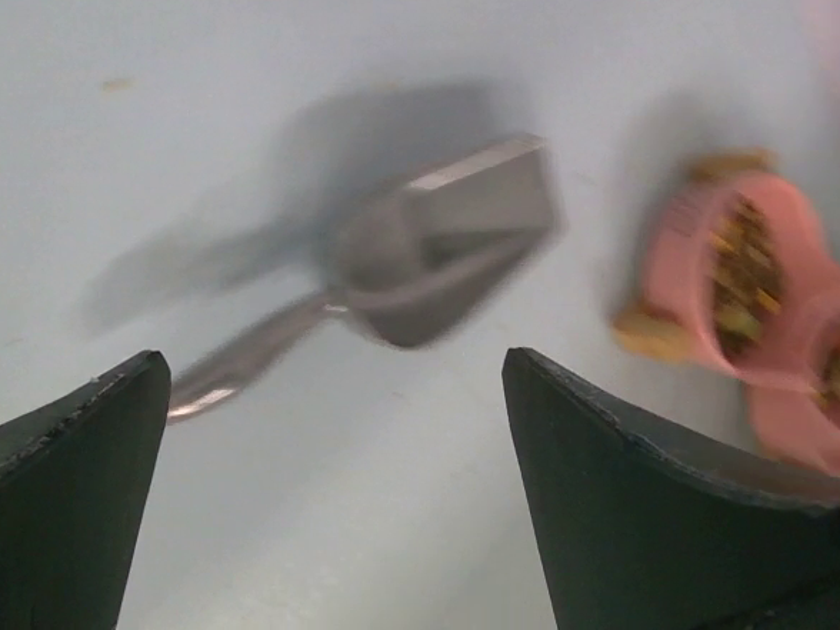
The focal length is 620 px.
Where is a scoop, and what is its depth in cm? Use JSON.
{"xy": [442, 233], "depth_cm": 31.4}
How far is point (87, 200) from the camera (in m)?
0.250
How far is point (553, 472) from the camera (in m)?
0.117
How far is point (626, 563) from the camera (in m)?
0.087
